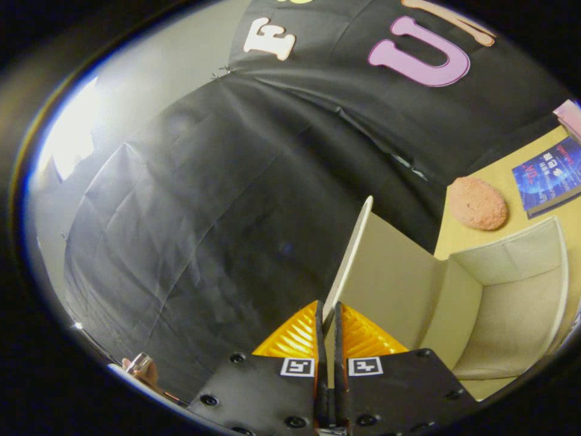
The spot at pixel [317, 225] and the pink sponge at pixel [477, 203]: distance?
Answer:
approx. 46.9 centimeters
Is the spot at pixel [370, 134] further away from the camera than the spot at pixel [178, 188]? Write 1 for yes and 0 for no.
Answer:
1
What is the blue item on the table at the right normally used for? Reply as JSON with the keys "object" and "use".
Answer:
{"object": "book", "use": "reading"}
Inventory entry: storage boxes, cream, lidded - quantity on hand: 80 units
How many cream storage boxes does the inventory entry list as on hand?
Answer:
The entry lists 80 units on hand.
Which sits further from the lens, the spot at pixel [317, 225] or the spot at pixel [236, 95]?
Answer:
the spot at pixel [236, 95]
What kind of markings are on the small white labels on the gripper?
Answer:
They have black, square-patterned markers printed on them.
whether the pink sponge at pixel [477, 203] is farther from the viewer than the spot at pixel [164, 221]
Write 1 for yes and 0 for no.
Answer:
0
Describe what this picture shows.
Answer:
A gripper with orange fingers is holding the edge of an open cream-coloured box's lid beside a table, with a black sheet and large letters in the background.
